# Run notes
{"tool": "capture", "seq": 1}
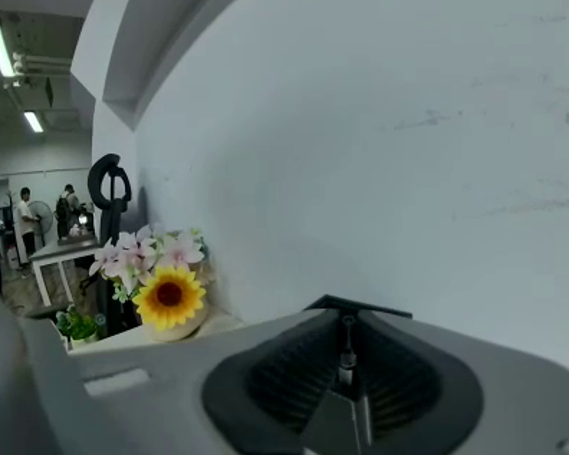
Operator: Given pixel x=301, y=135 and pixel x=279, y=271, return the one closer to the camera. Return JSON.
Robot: {"value": "pixel x=301, y=135"}
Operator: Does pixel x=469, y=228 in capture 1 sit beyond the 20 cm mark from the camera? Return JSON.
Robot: {"value": false}
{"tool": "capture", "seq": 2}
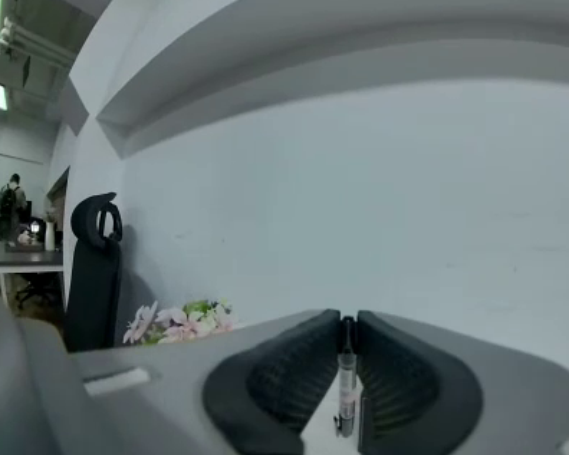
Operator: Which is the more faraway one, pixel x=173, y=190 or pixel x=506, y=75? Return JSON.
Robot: {"value": "pixel x=173, y=190"}
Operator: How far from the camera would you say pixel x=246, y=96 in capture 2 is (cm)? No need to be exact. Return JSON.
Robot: {"value_cm": 47}
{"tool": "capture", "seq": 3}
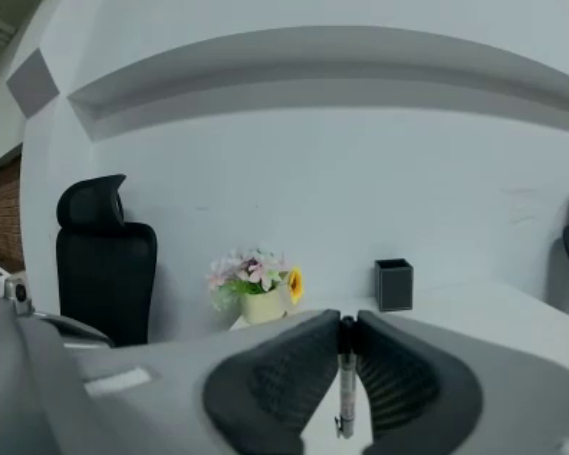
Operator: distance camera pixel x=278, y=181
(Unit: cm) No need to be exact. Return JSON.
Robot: {"value_cm": 62}
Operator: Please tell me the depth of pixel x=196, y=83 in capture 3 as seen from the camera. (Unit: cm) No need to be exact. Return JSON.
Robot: {"value_cm": 64}
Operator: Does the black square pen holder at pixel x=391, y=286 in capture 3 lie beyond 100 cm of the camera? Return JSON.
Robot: {"value": false}
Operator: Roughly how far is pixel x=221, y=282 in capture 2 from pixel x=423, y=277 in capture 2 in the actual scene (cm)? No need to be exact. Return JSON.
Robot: {"value_cm": 41}
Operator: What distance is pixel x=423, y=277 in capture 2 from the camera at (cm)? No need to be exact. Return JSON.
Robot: {"value_cm": 27}
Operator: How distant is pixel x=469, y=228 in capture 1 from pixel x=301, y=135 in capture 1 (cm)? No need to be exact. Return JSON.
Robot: {"value_cm": 18}
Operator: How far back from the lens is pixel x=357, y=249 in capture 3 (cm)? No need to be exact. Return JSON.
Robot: {"value_cm": 60}
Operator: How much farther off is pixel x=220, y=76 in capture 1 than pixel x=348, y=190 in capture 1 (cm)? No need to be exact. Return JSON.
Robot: {"value_cm": 13}
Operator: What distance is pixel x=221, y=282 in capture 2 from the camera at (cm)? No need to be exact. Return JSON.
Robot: {"value_cm": 49}
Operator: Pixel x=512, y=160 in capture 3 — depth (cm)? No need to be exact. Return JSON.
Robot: {"value_cm": 44}
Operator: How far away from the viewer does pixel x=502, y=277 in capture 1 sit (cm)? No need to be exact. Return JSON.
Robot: {"value_cm": 11}
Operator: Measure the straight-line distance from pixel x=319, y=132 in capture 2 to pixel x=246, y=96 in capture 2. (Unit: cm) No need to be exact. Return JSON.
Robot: {"value_cm": 23}
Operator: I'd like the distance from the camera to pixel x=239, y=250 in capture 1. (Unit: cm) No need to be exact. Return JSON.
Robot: {"value_cm": 35}
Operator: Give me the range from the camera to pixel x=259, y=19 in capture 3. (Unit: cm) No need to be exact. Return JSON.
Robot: {"value_cm": 42}
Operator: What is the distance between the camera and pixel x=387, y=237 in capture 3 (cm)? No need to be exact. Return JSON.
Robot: {"value_cm": 57}
